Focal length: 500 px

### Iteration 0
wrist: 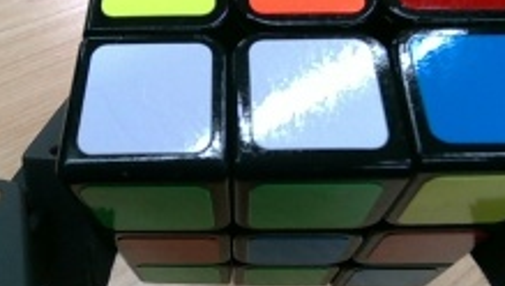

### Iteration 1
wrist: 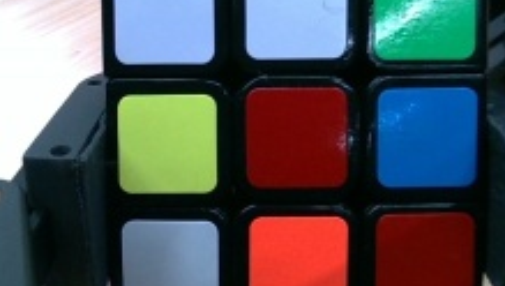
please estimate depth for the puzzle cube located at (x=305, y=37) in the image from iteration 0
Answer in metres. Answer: 0.068 meters
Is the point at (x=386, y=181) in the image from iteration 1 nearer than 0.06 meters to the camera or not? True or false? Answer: false
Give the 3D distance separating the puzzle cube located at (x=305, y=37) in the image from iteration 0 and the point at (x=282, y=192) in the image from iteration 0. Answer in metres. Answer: 0.021 meters
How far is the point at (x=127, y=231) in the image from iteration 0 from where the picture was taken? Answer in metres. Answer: 0.077 meters
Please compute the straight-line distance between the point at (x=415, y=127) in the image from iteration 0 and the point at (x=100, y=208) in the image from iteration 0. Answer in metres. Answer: 0.043 meters
